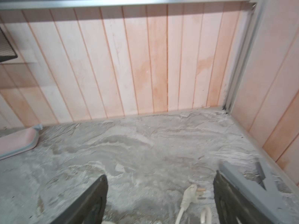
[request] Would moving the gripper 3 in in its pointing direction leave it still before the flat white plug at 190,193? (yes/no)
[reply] Yes
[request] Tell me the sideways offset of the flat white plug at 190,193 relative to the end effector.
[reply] Right 6.6 cm
